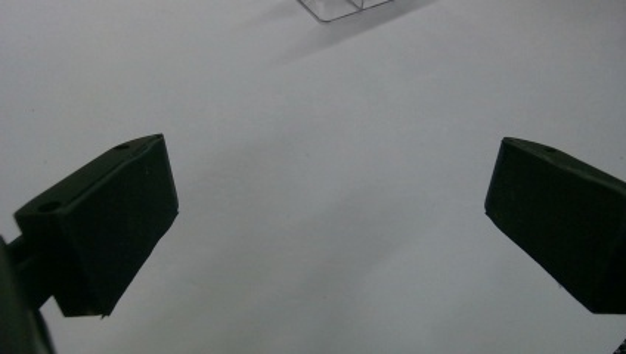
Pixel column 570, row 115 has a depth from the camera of 245 millimeters.
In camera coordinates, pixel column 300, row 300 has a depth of 166 millimeters.
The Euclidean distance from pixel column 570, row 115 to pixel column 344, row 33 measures 193 millimeters.
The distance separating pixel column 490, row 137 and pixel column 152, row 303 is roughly 239 millimeters.
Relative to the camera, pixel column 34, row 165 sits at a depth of 199 millimeters.
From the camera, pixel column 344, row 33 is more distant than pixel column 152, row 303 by 123 millimeters.
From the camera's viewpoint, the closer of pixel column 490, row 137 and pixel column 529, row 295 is pixel column 529, row 295.
